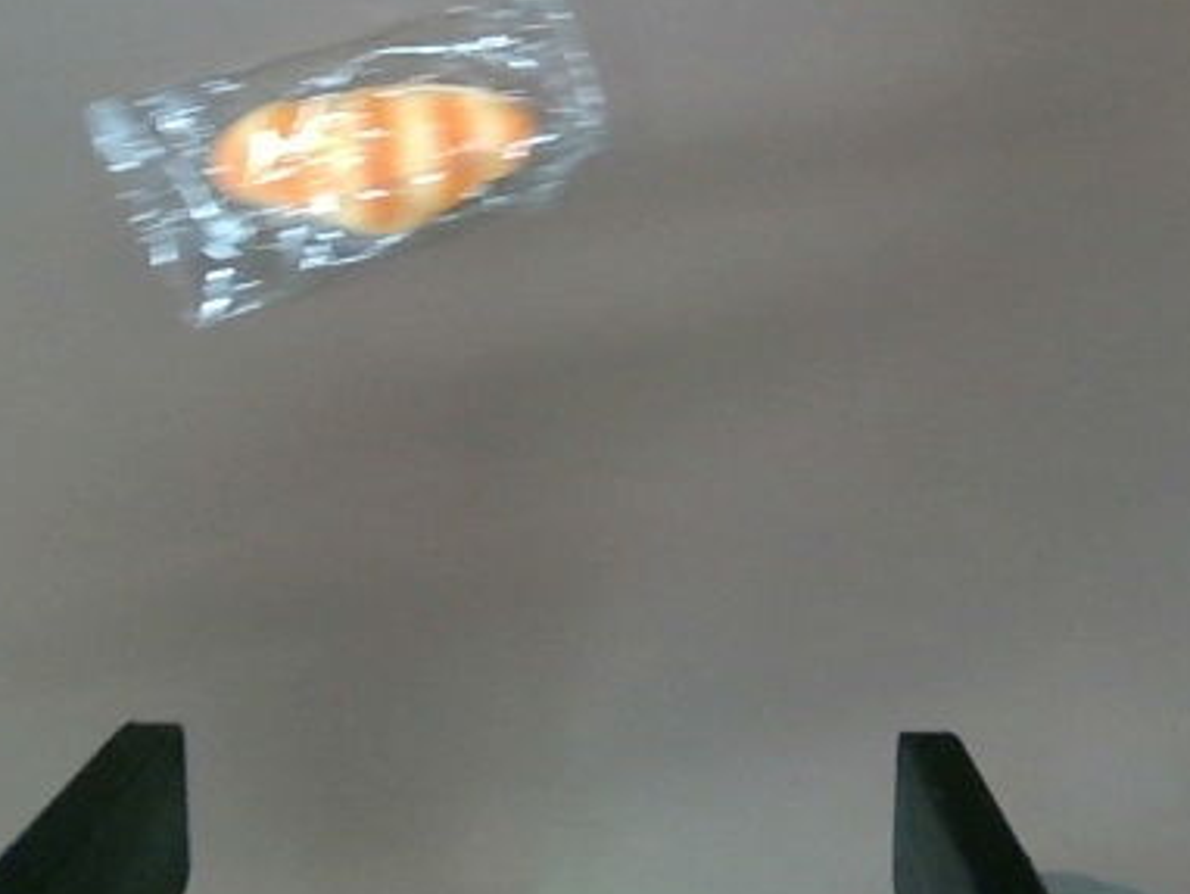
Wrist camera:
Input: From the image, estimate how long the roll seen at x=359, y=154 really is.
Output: About 19.7cm, I think.
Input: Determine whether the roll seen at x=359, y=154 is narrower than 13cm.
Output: yes
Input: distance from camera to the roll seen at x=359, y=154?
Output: Roughly 47.8cm.
